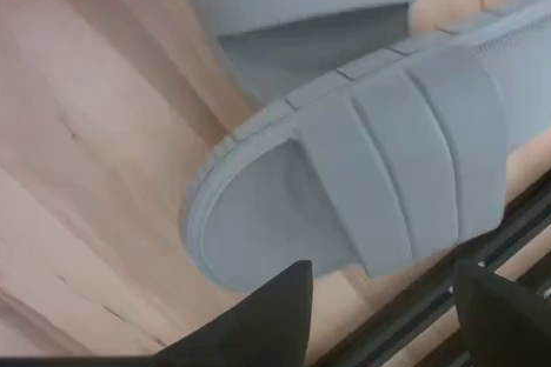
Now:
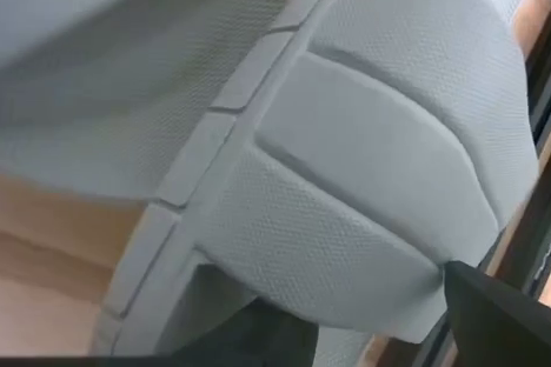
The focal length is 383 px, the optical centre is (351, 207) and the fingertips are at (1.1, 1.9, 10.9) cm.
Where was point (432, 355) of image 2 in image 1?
[421, 317]
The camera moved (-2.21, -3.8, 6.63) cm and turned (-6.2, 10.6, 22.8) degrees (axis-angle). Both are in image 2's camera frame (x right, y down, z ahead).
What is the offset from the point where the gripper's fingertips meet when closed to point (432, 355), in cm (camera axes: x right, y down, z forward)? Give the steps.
Same point in image 1: (421, 317)
Lens distortion: small
With the camera's turn undone = (421, 317) rotated by (6.2, -10.6, -22.8) degrees = (378, 252)
Parallax in y = 252 − 355 = -103 px
Pixels from centre = 252 − 207 = 45 px
Depth = (focal length × move down − pixels from centre × move ahead) / parallax = (383 × (-3.8) − 45 × 6.63) / (-103) = (-1455.4 − 298.35) / (-103) = -1753.75 / (-103) = 17.0 cm
Right of the camera = (x − centre x) × depth / focal length = (432 − 351) × 17.0 / 383 = 3.6 cm
Down from the camera = (y − centre y) × depth / focal length = (355 − 207) × 17.0 / 383 = 6.6 cm
From the fingertips = (right, down, depth) − fingertips = (3.6, 6.6, 17.0) − (1.1, 1.9, 10.9) = (2.5, 4.7, 6.1) cm
Between the fingers? no
